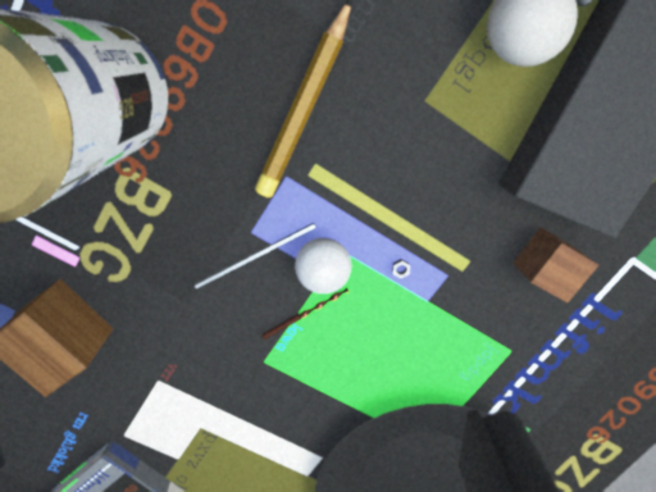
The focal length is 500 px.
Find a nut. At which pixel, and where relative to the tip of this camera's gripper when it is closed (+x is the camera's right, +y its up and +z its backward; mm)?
(400,263), offset (63, 29, -194)

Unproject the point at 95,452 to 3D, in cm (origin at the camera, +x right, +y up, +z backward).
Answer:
(-16.3, -14.5, -34.8)

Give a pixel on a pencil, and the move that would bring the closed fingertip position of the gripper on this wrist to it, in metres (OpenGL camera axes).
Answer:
(304,103), offset (0.007, 0.113, -0.153)

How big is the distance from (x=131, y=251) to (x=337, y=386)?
0.159 meters

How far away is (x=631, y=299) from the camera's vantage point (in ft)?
1.045

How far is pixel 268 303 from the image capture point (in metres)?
0.309

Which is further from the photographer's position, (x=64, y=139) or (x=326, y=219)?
(x=326, y=219)

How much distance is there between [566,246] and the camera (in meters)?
0.273

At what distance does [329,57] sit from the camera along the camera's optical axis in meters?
0.248

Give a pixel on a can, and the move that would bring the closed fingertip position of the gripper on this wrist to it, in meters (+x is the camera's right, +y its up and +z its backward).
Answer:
(69, 104), offset (-0.059, 0.083, -0.049)

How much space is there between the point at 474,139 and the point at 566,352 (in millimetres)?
163

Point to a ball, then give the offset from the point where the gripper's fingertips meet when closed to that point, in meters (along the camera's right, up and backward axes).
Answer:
[323, 265], offset (0.017, 0.029, -0.165)

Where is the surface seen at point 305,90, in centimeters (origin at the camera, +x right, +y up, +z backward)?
(-1.1, 8.0, -25.4)

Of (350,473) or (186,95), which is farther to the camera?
(350,473)

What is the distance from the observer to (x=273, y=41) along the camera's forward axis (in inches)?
10.00

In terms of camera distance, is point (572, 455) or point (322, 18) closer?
point (322, 18)

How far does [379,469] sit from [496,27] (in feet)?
0.970

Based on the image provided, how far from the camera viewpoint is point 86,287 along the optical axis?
0.301 meters

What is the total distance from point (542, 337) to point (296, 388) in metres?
0.167

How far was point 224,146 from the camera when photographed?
0.273m

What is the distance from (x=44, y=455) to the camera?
347mm

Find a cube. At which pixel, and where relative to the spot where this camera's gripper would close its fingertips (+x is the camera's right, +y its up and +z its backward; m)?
(554, 264), offset (0.146, 0.029, -0.174)
